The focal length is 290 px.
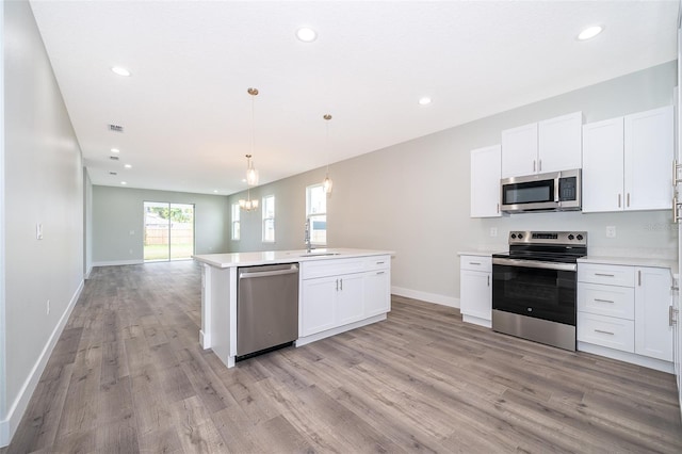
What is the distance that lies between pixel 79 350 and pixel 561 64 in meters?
5.37

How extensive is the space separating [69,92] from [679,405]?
6096 mm

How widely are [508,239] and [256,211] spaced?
8.00 meters

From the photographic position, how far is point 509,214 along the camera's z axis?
144 inches

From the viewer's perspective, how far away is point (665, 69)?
2.71 m

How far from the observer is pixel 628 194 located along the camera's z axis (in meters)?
2.69

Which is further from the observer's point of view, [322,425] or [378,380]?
[378,380]

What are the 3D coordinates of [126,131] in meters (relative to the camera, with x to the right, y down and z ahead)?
(-3.35, -1.49, 4.48)

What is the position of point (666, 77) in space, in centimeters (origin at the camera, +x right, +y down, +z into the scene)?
(307, -141, 271)

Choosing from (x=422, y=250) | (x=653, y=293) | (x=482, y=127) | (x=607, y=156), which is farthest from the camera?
(x=422, y=250)

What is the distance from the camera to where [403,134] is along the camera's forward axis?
466 cm

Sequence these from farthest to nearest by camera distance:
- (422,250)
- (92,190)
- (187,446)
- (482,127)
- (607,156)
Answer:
(92,190) > (422,250) > (482,127) > (607,156) > (187,446)

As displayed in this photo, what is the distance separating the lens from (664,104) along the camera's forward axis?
2746mm

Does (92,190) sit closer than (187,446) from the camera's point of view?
No

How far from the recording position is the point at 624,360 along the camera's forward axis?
99.9 inches

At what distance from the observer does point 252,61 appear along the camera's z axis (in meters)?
2.65

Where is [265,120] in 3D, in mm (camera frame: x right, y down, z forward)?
(-1059, -1495, 4051)

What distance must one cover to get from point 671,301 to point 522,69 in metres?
2.30

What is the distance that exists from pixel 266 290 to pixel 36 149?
213 centimetres

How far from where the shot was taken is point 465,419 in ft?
5.83

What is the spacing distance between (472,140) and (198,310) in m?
4.62

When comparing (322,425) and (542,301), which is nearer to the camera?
(322,425)

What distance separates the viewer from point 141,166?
6840 millimetres
